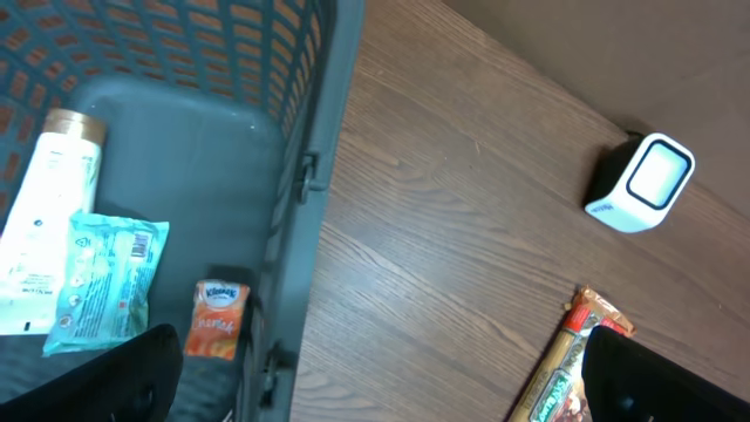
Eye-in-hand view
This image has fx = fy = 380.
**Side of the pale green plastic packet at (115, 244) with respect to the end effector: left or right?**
Left.

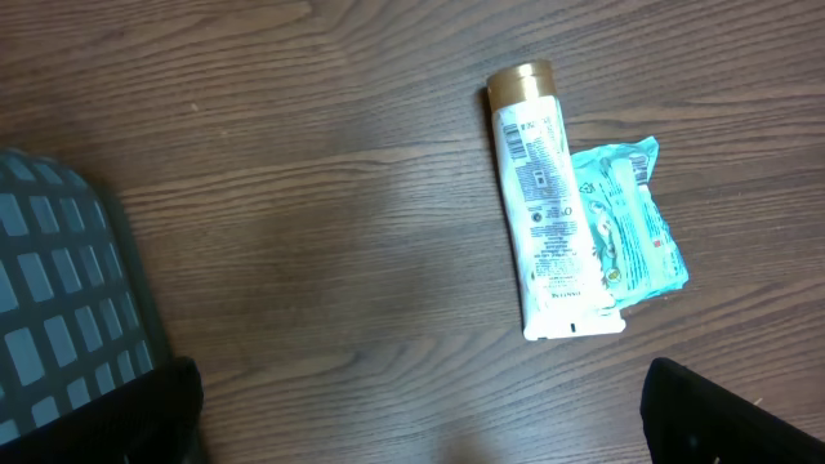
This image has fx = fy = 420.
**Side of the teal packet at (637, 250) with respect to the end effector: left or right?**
Right.

